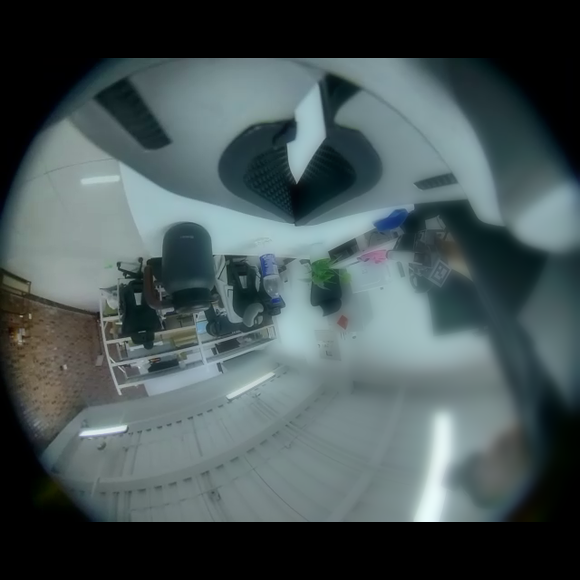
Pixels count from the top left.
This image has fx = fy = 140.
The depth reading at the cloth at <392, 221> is 1.5 ft.
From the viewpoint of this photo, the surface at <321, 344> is 8.3 ft away.
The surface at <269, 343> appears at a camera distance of 11.4 ft.
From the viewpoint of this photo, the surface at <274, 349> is 13.2 ft away.
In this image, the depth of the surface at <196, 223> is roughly 1.0 ft.
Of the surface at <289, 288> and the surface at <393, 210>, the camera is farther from the surface at <289, 288>.
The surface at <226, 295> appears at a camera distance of 4.6 ft.
